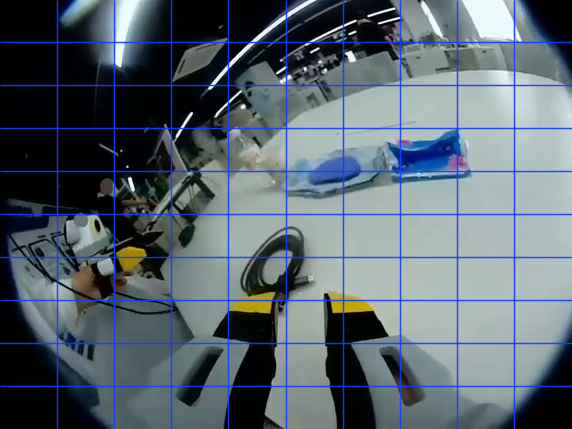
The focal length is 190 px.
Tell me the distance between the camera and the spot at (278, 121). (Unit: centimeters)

About 354.9 centimetres.

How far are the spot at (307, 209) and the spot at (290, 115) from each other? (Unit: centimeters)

About 302.8 centimetres apart.

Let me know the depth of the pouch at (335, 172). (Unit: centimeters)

Looks like 34.0 centimetres.

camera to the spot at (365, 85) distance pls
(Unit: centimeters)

The spot at (365, 85) sits about 94.8 centimetres away.

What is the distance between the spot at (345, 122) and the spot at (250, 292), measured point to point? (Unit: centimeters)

56.0 centimetres

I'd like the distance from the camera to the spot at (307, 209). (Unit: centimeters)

About 32.7 centimetres.

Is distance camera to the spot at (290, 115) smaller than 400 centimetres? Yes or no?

yes

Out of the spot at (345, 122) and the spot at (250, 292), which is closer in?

The spot at (250, 292) is closer.

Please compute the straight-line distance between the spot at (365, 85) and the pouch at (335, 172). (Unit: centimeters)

Just about 100.8 centimetres.

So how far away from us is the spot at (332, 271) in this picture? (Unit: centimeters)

21.1 centimetres.

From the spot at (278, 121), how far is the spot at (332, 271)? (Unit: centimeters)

Roughly 383.9 centimetres.

